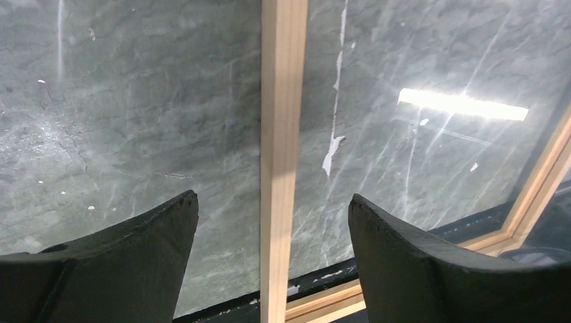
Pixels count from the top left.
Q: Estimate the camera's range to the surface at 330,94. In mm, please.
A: 183mm
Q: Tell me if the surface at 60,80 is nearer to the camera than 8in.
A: yes
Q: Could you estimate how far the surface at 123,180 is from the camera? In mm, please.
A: 157mm
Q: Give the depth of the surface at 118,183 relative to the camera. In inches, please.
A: 6.2in
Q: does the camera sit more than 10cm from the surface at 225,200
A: yes
